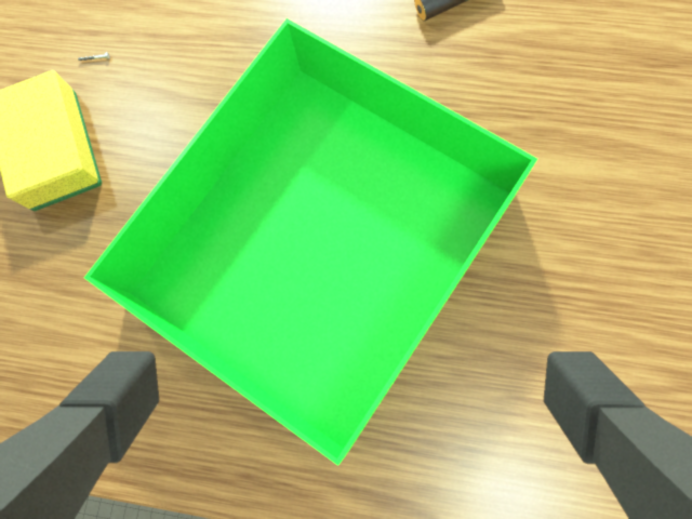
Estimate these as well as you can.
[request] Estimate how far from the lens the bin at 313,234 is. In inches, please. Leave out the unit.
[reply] 17.1
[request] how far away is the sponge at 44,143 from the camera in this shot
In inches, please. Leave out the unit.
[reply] 17.2
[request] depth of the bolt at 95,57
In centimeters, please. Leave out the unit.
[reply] 48.7
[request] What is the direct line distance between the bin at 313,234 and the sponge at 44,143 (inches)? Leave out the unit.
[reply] 8.6
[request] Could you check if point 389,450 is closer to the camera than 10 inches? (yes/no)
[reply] No
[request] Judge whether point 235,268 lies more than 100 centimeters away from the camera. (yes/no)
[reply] No
